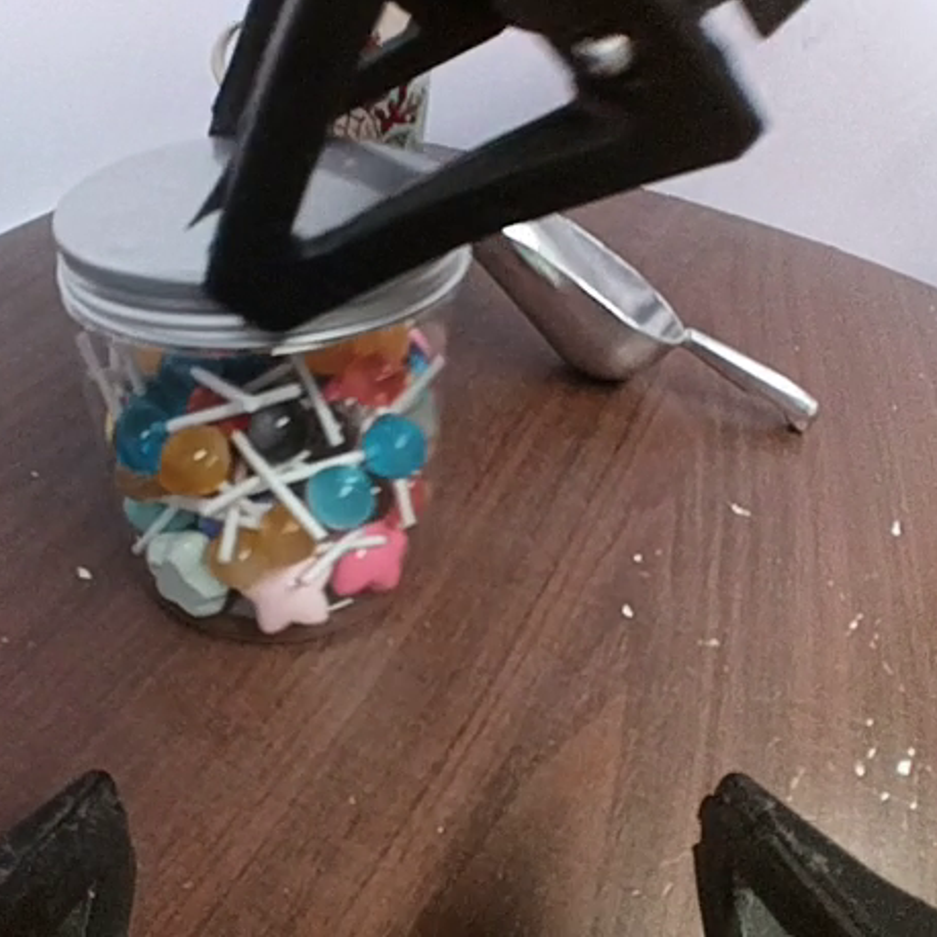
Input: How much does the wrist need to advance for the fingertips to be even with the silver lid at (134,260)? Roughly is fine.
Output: Approx. 5 cm
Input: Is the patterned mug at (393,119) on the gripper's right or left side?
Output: Left
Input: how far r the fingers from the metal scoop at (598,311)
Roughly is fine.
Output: Approx. 19 cm
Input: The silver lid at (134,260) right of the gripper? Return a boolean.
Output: False
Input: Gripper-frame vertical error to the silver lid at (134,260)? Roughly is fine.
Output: Up by 7 cm
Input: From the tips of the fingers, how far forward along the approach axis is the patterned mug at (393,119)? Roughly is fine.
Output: Approx. 34 cm
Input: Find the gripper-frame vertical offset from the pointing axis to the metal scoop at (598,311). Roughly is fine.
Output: Up by 4 cm
